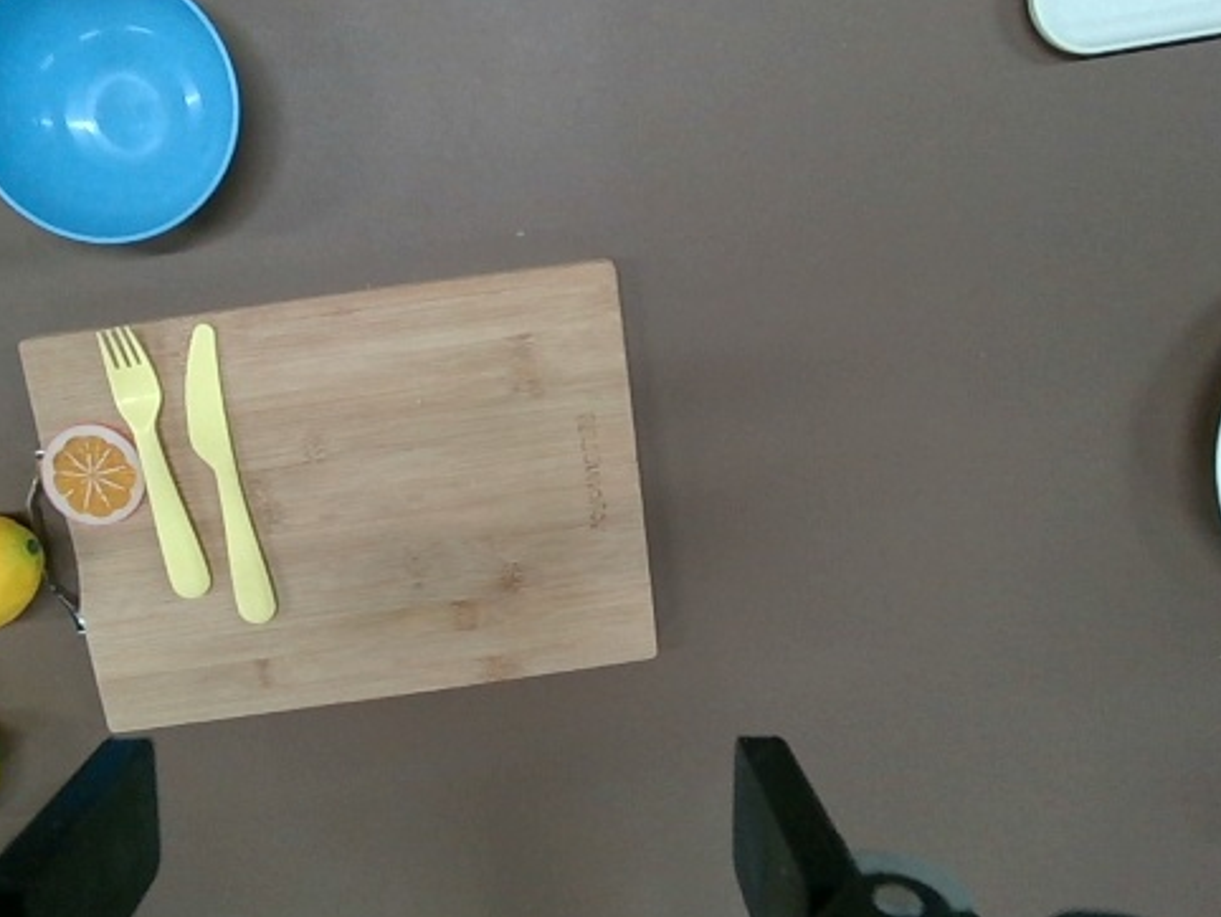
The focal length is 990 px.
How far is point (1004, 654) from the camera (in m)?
0.61
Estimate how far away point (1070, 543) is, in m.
0.59
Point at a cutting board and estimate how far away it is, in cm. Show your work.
Location: (404, 507)
Edges: (56, 539), (636, 458)
Apparent size = √((636 - 56)² + (539 - 458)²) = 586 px
Actual size ≈ 33.7 cm
Depth = focal length · actual size / apparent size = 990 · 33.7 / 586 = 56.9 cm
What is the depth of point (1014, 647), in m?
0.61
